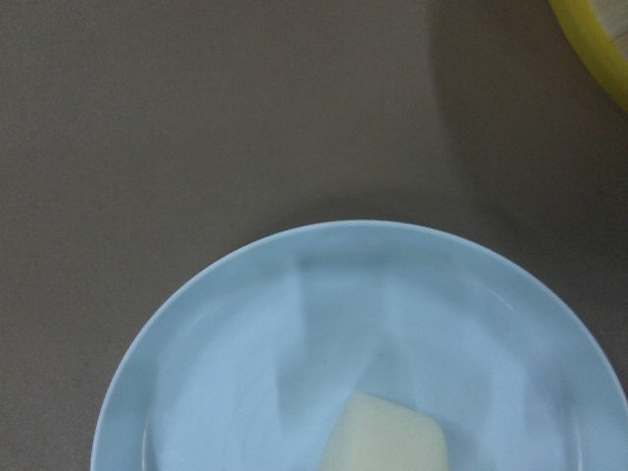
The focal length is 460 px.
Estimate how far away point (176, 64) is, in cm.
17.0
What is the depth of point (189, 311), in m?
0.158
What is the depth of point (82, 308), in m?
0.174
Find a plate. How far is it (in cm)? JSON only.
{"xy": [406, 314], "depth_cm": 16.8}
